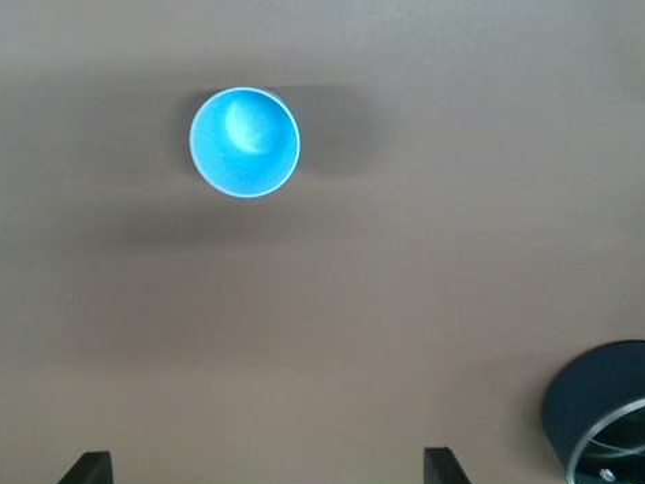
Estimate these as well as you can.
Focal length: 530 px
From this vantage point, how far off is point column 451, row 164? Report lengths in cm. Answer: about 46 cm
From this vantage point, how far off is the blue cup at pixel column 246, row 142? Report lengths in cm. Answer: about 45 cm
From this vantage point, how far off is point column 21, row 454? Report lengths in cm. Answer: about 60 cm
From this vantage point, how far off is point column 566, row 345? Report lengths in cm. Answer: about 53 cm
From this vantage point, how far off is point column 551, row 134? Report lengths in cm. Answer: about 45 cm
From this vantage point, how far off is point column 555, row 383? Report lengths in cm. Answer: about 54 cm
